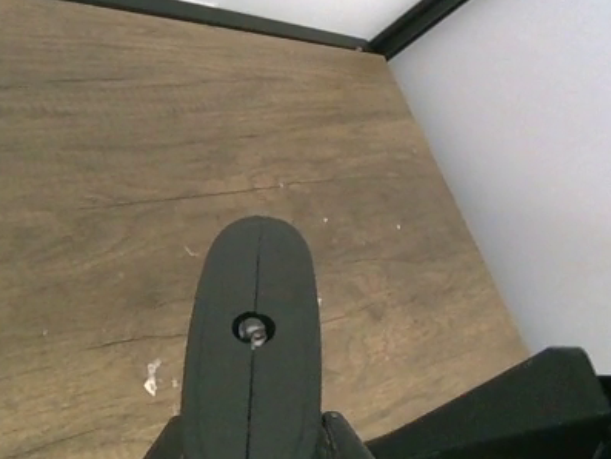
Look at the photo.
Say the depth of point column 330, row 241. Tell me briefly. The estimated depth of point column 330, row 241 from the camera is 21.5 inches.
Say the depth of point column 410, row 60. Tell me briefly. The estimated depth of point column 410, row 60 from the camera is 33.0 inches.
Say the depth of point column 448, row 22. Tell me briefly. The estimated depth of point column 448, row 22 from the camera is 31.5 inches.
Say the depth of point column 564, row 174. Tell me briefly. The estimated depth of point column 564, row 174 from the camera is 28.9 inches.
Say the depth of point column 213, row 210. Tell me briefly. The estimated depth of point column 213, row 210 from the camera is 18.0 inches.
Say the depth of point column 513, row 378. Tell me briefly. The estimated depth of point column 513, row 378 from the camera is 5.4 inches.
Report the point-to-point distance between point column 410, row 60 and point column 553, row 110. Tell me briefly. The distance from point column 410, row 60 to point column 553, row 110 is 8.0 inches.
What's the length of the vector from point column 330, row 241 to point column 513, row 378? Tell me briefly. The distance from point column 330, row 241 to point column 513, row 378 is 16.1 inches.
